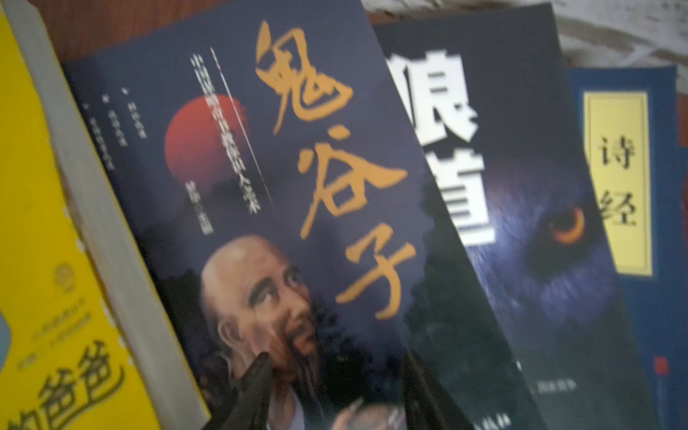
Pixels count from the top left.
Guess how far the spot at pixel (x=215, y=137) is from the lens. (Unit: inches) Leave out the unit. 4.1
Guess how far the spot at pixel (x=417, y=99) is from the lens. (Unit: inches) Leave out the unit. 4.4
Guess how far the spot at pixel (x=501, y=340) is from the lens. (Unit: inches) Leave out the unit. 4.2
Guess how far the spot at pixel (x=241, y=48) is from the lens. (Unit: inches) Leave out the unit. 4.2
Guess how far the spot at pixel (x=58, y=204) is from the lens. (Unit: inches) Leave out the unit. 3.4
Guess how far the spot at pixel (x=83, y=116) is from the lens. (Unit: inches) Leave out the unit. 4.1
